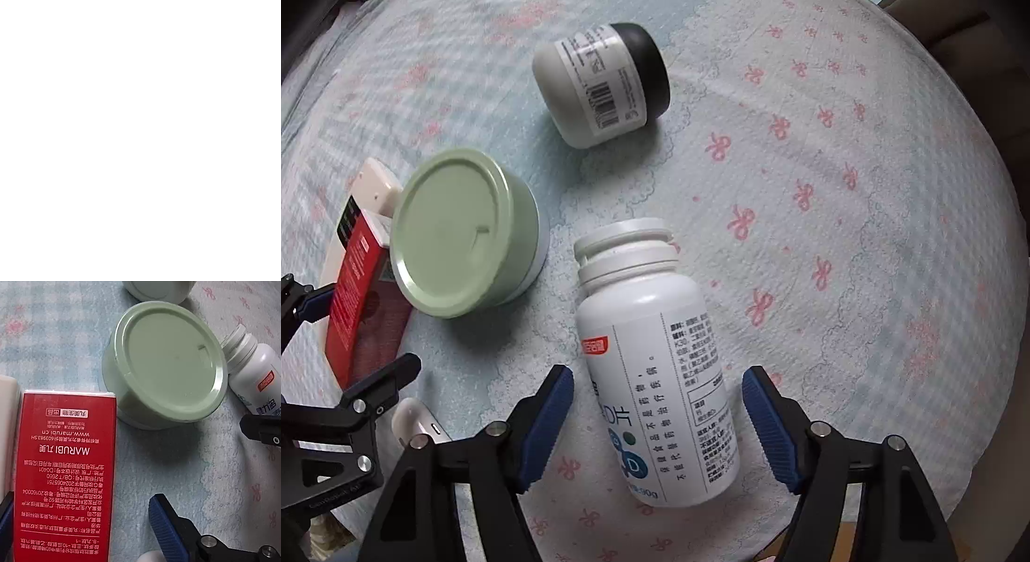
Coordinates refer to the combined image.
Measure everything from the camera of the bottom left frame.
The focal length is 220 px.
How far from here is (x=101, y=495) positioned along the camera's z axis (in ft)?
0.283

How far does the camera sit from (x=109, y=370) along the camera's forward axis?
0.110 meters

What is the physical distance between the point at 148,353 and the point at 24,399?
0.203 ft

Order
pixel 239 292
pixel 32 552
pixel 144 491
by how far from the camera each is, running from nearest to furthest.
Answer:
pixel 32 552, pixel 144 491, pixel 239 292

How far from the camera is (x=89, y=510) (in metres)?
0.084

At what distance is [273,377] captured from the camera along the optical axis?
139mm

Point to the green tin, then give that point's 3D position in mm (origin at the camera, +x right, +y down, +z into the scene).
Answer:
(163,373), at (12, -24, 109)

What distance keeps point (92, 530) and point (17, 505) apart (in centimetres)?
3.3

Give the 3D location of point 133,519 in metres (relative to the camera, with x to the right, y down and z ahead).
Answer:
(-0.002, 0.059, 0.127)

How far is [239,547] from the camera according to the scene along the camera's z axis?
0.151 metres

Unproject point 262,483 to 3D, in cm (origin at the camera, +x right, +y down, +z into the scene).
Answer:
(10.7, 4.9, 16.7)

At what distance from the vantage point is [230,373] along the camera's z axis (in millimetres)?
161

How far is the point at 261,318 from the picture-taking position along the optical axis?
208mm

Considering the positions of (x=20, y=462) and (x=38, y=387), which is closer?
(x=20, y=462)

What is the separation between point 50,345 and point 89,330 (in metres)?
0.028

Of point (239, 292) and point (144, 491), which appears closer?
point (144, 491)

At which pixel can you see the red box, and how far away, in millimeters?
(65,500), 82 millimeters

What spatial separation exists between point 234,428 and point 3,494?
0.534ft

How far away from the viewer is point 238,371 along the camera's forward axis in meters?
0.152
